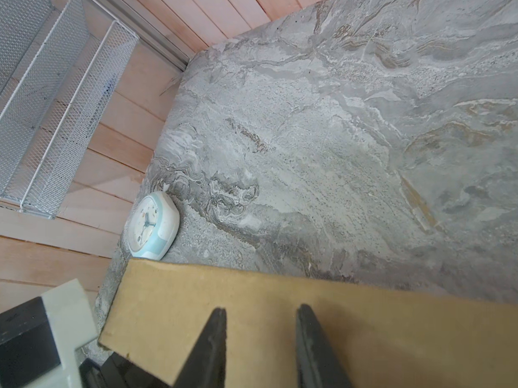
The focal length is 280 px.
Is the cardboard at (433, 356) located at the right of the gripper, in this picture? Yep.
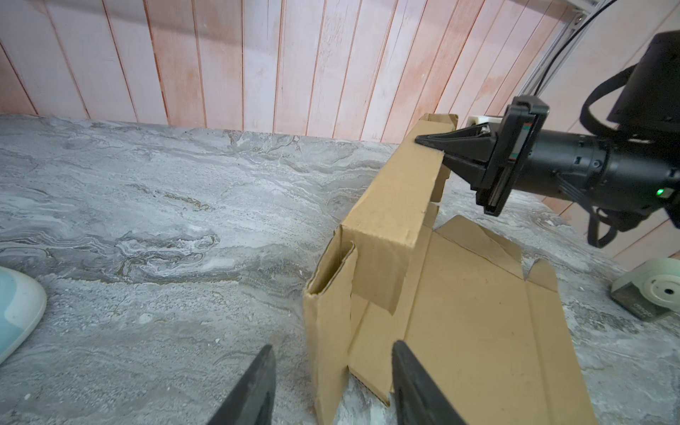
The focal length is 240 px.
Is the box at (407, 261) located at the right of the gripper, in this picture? Yep.
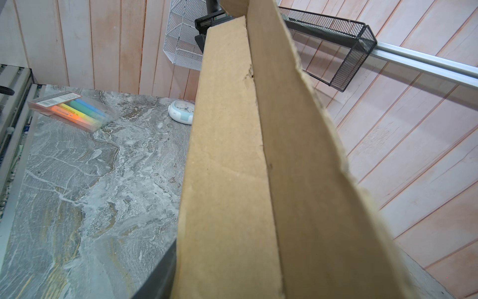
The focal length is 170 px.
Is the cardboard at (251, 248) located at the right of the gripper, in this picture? Yep.
